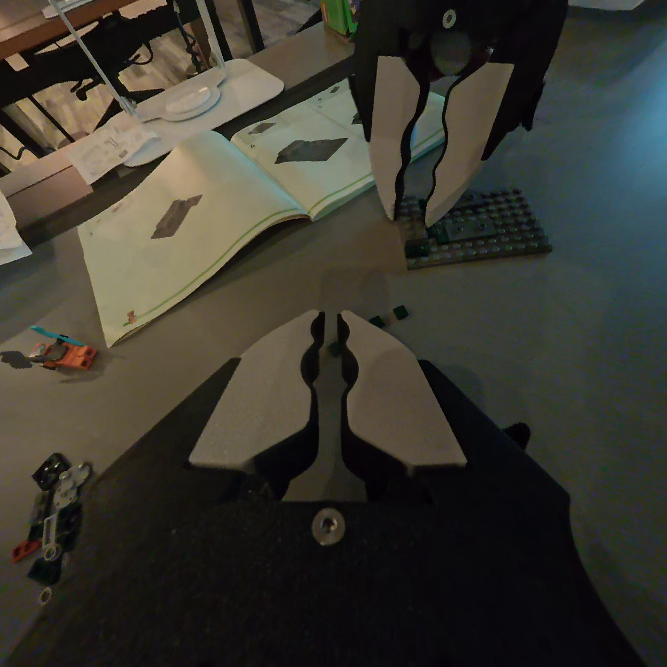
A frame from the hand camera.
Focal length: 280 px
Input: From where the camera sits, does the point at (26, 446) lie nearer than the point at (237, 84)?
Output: yes
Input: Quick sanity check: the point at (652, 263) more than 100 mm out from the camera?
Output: yes
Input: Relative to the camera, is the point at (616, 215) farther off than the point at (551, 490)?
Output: yes
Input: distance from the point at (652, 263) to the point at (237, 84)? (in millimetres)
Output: about 493 mm
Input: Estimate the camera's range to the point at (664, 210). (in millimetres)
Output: about 192 mm
